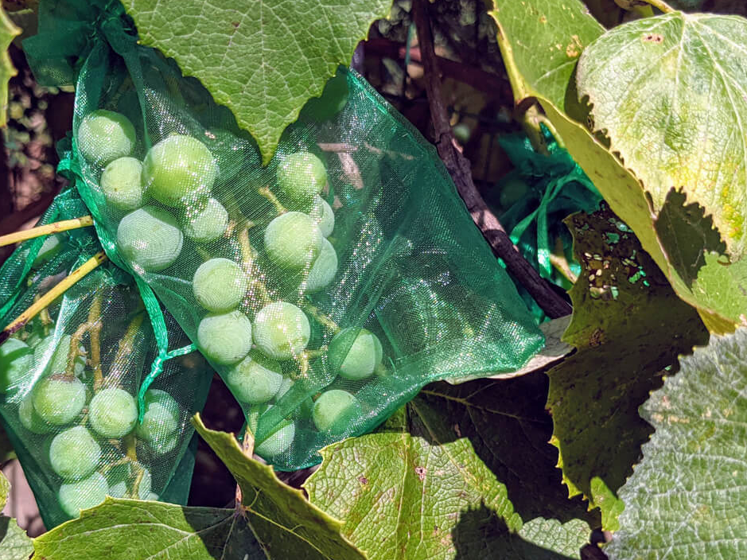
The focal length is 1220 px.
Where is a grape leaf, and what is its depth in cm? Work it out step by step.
Pixel: (612, 360)
Edges: (603, 526), (629, 235)
Size in the image = sqrt((629 - 603)**2 + (526 - 235)**2) = 292 px
True size ~ 7.6 cm
Distance = focal length * true size / size in the image = 1220 * 7.6 / 292 = 31.8 cm
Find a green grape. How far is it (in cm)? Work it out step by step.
Pixel: (178, 169)
Edges: (145, 183), (214, 156)
Size in the image = sqrt((214 - 145)**2 + (183 - 156)**2) = 74 px
True size ~ 1.7 cm
Distance = focal length * true size / size in the image = 1220 * 1.7 / 74 = 28.0 cm
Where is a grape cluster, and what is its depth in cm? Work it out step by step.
Pixel: (239, 270)
Edges: (105, 110), (348, 425)
Size in the image = sqrt((348 - 105)**2 + (425 - 110)**2) = 398 px
True size ~ 9.6 cm
Distance = focal length * true size / size in the image = 1220 * 9.6 / 398 = 29.4 cm
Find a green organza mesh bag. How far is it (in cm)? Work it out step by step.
Pixel: (280, 232)
Edges: (32, 38), (478, 374)
Size in the image = sqrt((478 - 32)**2 + (374 - 38)**2) = 558 px
True size ~ 13.7 cm
Distance = focal length * true size / size in the image = 1220 * 13.7 / 558 = 30.0 cm
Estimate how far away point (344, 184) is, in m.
0.305
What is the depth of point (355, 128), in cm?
30.5
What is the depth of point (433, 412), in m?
0.336
